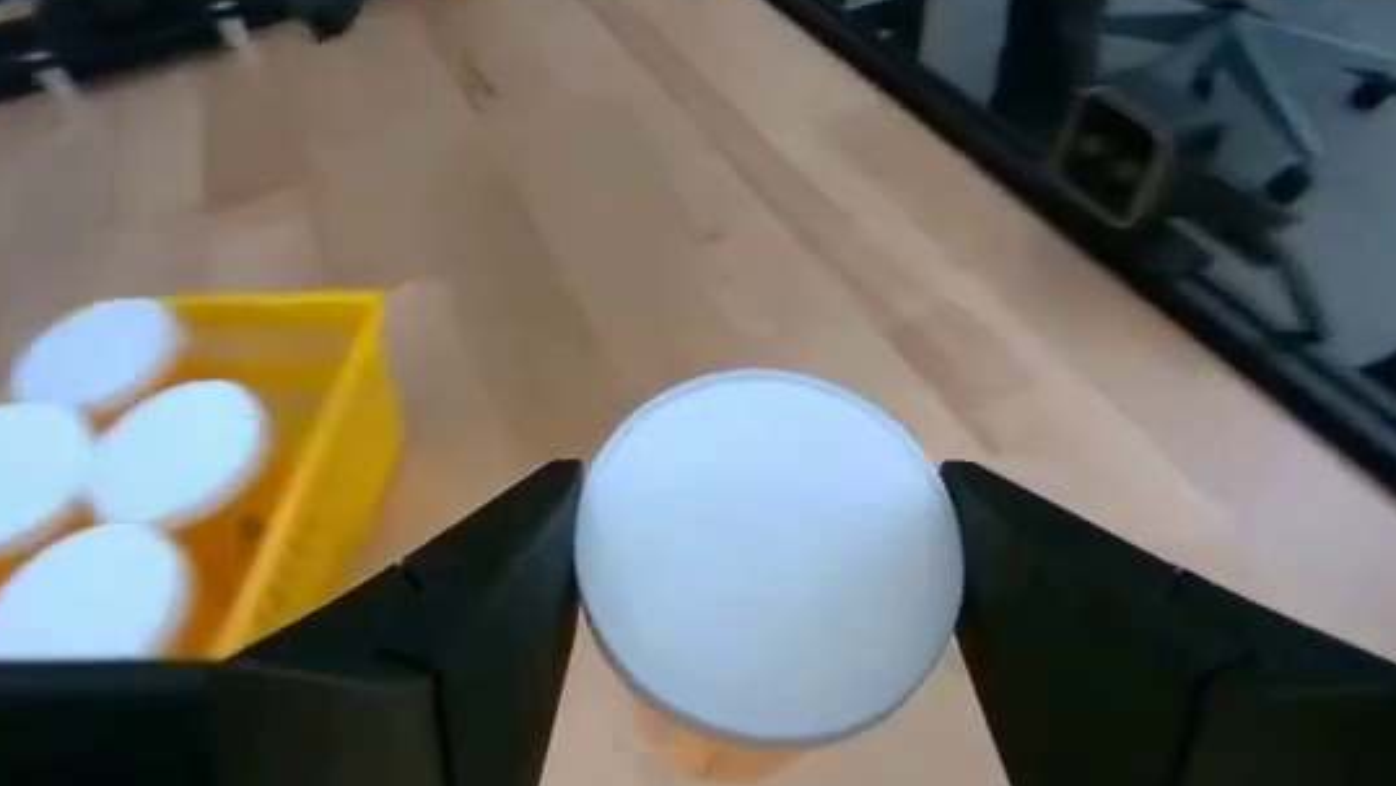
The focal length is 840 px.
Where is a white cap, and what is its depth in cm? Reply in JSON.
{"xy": [769, 543], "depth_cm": 9.2}
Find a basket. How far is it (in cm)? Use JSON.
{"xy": [291, 343], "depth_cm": 27.3}
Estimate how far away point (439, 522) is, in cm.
27.1
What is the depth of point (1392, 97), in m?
1.75
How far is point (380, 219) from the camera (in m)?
0.39
